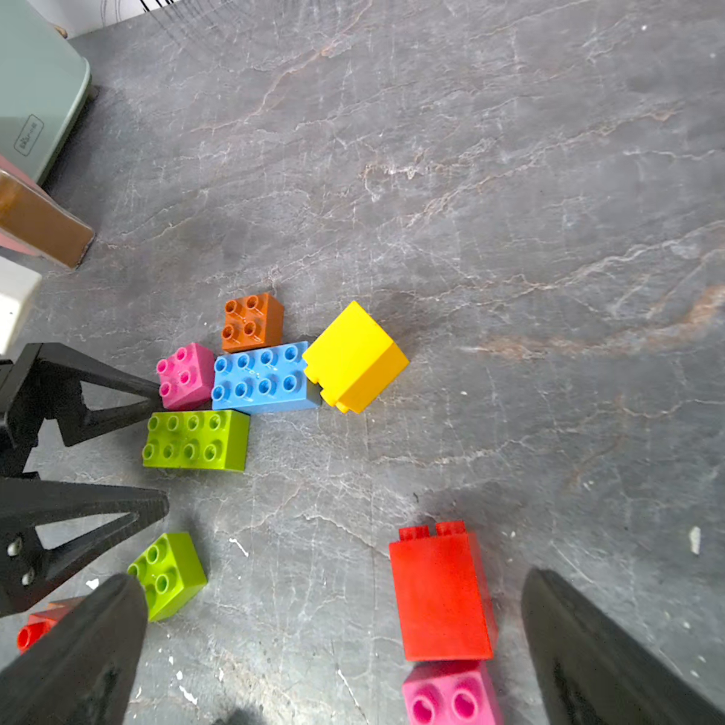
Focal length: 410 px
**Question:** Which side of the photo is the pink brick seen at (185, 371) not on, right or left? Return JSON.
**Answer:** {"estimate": "right"}

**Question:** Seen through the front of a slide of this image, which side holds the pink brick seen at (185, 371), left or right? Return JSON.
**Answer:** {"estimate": "left"}

